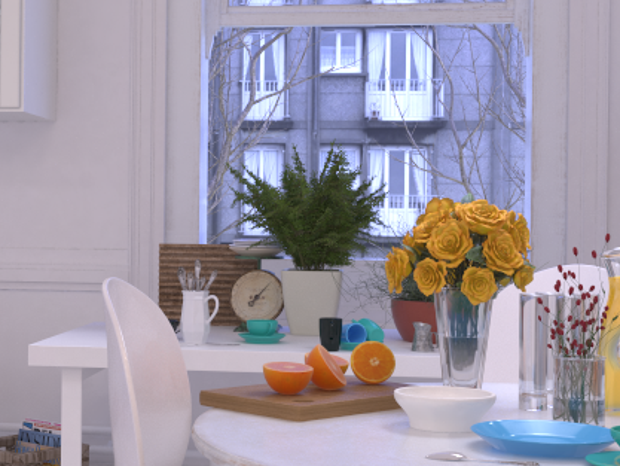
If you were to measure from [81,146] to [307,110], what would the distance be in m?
3.40

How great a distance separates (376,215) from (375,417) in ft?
5.08

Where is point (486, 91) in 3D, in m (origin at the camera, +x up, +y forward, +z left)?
(0.78, 7.40, -0.97)

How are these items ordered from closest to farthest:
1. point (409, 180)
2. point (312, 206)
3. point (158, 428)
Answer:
point (158, 428)
point (312, 206)
point (409, 180)

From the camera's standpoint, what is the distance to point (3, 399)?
4.18 meters

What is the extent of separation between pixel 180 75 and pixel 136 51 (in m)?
0.16

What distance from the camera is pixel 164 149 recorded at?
163 inches

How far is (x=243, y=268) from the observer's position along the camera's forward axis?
3824mm

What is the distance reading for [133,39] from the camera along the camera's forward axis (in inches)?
162

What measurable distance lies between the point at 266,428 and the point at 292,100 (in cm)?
564

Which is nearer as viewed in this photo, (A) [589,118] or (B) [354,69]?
(A) [589,118]

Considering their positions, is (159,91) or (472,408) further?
(159,91)

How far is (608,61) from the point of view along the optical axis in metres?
4.06

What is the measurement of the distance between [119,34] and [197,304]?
1.24 m

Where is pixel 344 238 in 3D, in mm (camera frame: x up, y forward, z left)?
(-16, 3556, -89)

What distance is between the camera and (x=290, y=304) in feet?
11.6

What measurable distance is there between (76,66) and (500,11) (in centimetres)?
135

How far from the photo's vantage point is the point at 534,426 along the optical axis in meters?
1.89

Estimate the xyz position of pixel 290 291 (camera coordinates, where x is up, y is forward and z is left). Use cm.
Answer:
(-15, 353, 5)

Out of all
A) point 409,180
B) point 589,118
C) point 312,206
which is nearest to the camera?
point 312,206

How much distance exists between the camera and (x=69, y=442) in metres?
3.18

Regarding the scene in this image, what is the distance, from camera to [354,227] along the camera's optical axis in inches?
137

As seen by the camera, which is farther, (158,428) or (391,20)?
(391,20)
